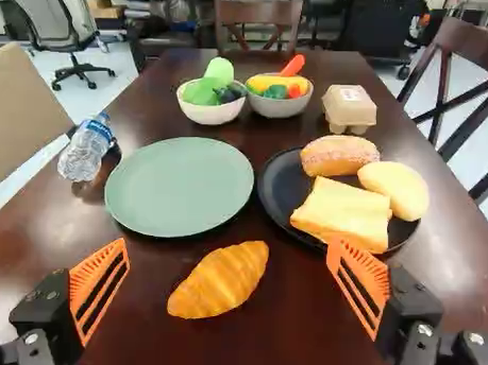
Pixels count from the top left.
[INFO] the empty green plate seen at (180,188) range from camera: 44.8 cm
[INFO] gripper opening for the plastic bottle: 6.4 cm
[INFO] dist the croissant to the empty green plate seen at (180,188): 20.8 cm
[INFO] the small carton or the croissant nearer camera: the croissant
